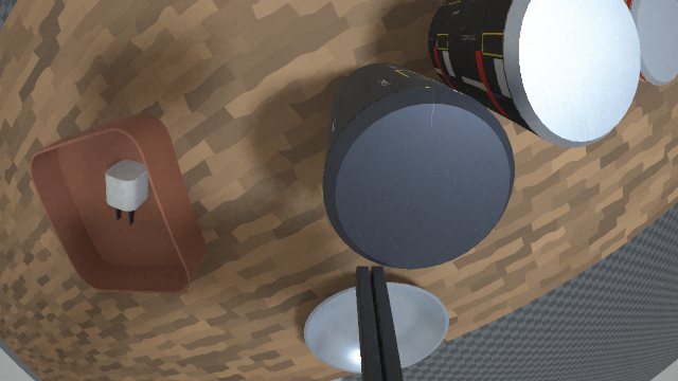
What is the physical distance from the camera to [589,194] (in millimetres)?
237

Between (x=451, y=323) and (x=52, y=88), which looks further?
(x=451, y=323)

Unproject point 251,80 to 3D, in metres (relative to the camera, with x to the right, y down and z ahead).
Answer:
(-0.057, -0.071, 0.200)

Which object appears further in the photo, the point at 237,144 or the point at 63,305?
the point at 63,305

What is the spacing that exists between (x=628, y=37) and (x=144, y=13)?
0.273 m

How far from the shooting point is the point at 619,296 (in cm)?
138.5

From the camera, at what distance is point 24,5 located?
15.7 centimetres

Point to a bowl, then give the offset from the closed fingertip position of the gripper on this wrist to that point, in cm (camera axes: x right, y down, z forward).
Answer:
(410, 321), offset (5.7, 9.3, 17.0)

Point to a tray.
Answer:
(93,221)

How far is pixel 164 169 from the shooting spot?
205 millimetres

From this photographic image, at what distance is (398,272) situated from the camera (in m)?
0.268

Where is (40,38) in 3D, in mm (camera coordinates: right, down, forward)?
(-252, -128, 173)

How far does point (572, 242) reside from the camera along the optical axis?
260mm

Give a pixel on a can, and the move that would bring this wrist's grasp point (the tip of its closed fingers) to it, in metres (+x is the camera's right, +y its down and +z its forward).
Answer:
(413, 168), offset (0.011, -0.038, -0.024)

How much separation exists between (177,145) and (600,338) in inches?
99.74

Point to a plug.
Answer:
[126,187]

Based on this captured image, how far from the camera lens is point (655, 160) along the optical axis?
22.0cm

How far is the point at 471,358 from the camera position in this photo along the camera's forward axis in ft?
4.971

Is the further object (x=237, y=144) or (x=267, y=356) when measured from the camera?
(x=267, y=356)

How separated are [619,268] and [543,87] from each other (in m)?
1.923

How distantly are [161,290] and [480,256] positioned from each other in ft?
0.888
